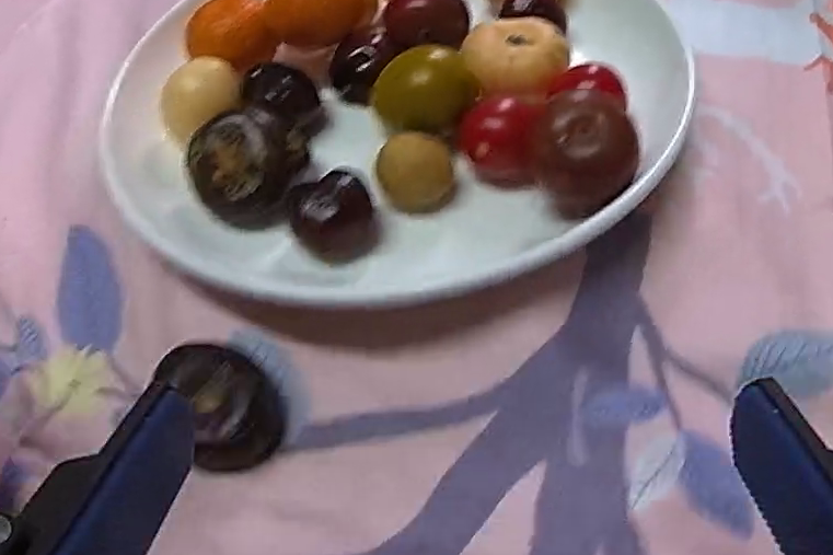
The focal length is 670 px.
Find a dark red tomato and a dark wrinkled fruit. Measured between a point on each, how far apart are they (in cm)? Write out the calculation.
Dark red tomato: at (496, 129), depth ≈ 24.5 cm
Dark wrinkled fruit: at (332, 212), depth ≈ 22.7 cm
Offset in the image plane ≈ 6.4 cm
Depth offset = 24.5 - 22.7 = 1.8 cm
Distance = sqrt(offset in the image plane^2 + depth offset^2) = sqrt(6.4^2 + 1.8^2) = 6.6 cm
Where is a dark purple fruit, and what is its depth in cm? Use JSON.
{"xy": [527, 0], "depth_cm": 30.4}
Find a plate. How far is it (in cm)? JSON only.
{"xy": [489, 238], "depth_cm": 24.1}
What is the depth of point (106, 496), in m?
0.08
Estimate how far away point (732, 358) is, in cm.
20.3
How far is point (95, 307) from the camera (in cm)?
23.4
